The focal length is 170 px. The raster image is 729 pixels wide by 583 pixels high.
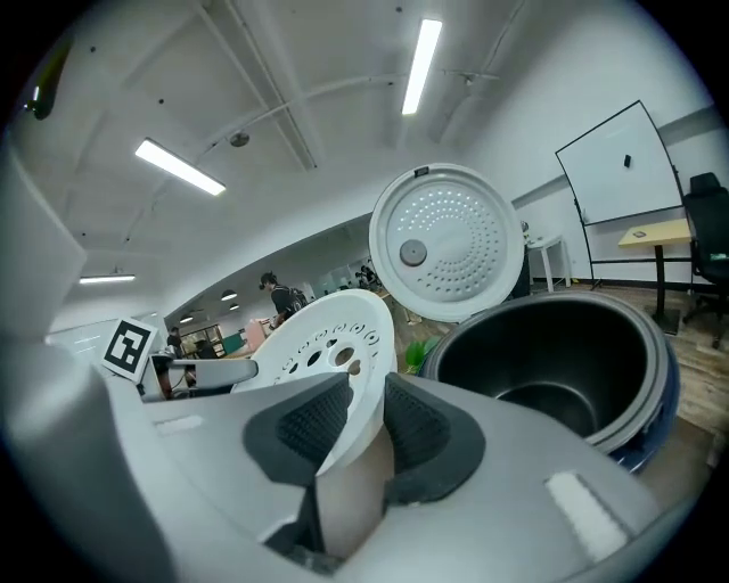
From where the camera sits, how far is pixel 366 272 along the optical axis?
207.34 inches

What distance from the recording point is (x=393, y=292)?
0.270 metres

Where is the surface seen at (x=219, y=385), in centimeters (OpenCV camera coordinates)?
(-16.0, 10.4, 13.7)

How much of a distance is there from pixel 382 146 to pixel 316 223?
188.8 cm

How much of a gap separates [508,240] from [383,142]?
3.516 m

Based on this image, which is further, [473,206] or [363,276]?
[363,276]

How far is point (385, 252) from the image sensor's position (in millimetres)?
276

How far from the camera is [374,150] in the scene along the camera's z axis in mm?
2628

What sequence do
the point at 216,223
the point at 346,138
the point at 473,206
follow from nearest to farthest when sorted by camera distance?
1. the point at 473,206
2. the point at 346,138
3. the point at 216,223

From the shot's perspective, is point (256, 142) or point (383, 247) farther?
point (256, 142)

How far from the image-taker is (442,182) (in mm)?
263

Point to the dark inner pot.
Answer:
(557, 370)

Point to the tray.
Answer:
[332, 353]

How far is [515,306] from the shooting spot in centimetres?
20.7

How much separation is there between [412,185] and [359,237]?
5179 millimetres

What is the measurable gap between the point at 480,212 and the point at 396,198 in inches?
5.89

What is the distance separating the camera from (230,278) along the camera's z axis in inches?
117.64

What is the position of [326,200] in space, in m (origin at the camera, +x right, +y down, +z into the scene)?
(-0.715, -1.507, 2.724)

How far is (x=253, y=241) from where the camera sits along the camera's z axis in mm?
2781
